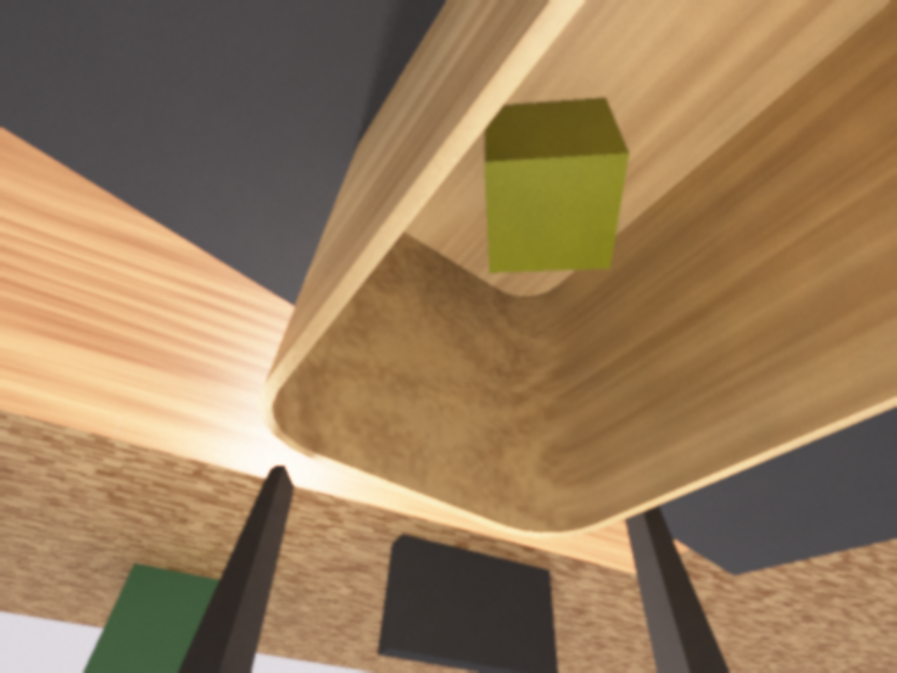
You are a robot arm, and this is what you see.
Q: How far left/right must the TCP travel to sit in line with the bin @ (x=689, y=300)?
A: 5.3 cm right
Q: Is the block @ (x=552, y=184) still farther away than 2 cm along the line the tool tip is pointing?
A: yes
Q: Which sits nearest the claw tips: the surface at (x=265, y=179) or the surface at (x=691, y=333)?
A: the surface at (x=691, y=333)
